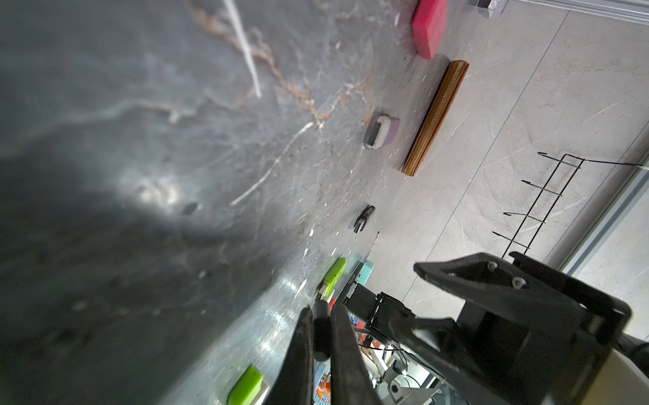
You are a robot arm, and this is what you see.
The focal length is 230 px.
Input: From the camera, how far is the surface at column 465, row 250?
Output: Estimated at 71.3 centimetres.
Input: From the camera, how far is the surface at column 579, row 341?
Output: Estimated at 12.1 centimetres.
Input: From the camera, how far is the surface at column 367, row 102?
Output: Estimated at 10.2 centimetres.
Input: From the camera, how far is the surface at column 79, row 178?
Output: Estimated at 2.6 centimetres.
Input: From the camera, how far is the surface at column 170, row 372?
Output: Estimated at 6.0 centimetres.
